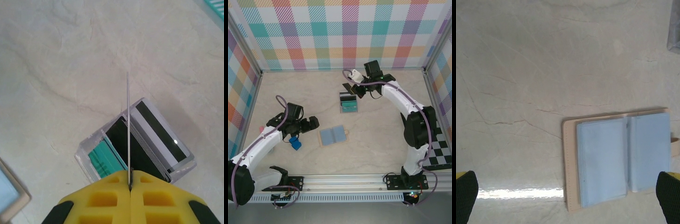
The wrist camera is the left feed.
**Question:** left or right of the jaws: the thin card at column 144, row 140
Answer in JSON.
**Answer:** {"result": "right"}

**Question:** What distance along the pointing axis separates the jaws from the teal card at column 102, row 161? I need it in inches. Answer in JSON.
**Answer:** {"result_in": 4.5}

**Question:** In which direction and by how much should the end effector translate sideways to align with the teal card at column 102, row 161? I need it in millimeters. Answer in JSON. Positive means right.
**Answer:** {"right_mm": -33}

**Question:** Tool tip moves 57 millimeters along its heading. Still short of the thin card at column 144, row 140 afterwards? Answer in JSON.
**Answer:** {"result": true}

